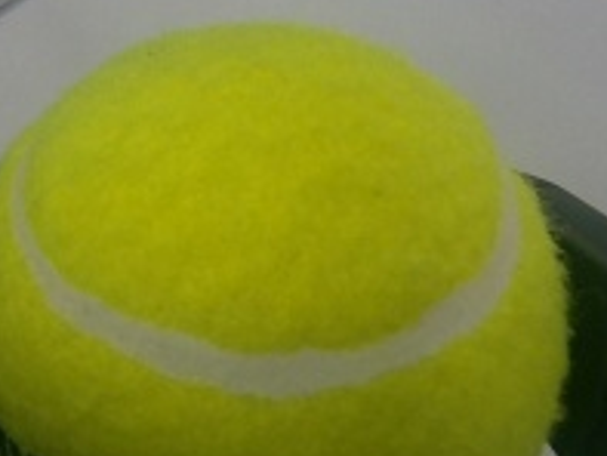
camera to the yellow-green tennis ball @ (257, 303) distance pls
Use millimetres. Roughly 58 millimetres
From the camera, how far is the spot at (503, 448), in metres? Roughly 0.067 metres
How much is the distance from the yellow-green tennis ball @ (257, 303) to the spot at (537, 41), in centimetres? Roughly 15.3 centimetres
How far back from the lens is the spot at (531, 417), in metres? Roughly 0.071 metres
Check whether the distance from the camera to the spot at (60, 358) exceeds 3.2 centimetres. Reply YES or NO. YES
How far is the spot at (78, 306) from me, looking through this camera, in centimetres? Roughly 5.8 centimetres
